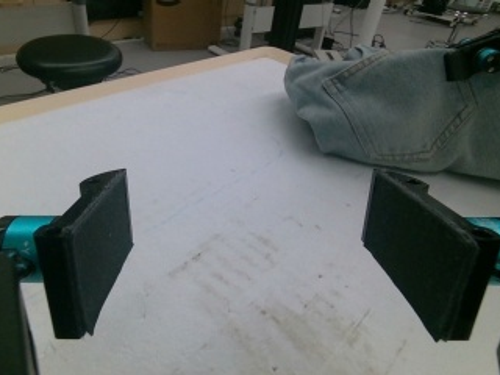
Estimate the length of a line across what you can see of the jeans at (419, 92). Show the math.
Physical size ≈ 10.4 cm
Opposite edges: (410, 169), (425, 49)
Size in the image = √((425 − 410)² + (169 − 49)²) = 121 px
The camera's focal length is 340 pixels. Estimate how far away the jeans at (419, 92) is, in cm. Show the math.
Distance from the camera = focal length × physical size / size in the image = 340 × 10.4 / 121 = 29.2 cm
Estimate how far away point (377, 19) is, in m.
1.99
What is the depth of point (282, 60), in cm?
59.6
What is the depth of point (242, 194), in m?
0.27
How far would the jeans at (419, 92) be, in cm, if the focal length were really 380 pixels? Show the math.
Distance from the camera = focal length × physical size / size in the image = 380 × 10.4 / 121 = 32.7 cm
